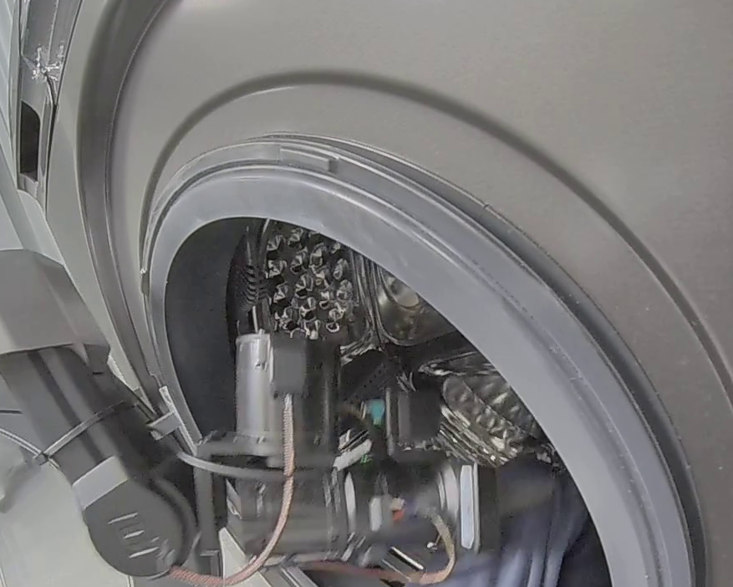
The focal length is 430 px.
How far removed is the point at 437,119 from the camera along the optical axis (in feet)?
0.30

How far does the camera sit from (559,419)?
8.7 cm

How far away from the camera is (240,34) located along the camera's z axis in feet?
0.39

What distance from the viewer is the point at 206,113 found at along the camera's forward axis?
0.15 m

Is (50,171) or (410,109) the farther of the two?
(50,171)

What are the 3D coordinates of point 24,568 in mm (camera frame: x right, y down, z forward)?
(-349, 245, 301)

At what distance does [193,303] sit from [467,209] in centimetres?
20.1

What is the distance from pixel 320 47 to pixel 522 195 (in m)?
0.06

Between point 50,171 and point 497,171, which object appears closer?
point 497,171

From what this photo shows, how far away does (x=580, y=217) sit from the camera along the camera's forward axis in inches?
3.06

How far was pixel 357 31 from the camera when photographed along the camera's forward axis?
0.09 metres

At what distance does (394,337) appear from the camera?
0.56 metres

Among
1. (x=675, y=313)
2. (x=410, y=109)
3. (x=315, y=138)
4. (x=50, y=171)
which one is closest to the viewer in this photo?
(x=675, y=313)

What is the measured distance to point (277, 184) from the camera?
12.5 cm

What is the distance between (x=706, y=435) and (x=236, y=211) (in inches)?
5.58

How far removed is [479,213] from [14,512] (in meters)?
0.45

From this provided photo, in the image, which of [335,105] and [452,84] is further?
[335,105]

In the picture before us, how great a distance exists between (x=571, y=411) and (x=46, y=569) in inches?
18.91

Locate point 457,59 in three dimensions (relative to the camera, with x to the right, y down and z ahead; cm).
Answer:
(1.7, -4.5, 8.2)

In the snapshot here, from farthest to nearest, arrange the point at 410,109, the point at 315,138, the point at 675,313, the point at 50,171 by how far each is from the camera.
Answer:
the point at 50,171 → the point at 315,138 → the point at 410,109 → the point at 675,313

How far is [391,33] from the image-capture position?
0.09 m

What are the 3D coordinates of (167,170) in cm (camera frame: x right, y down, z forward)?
(-8.3, -5.6, 18.2)

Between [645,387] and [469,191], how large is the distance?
5.3 cm
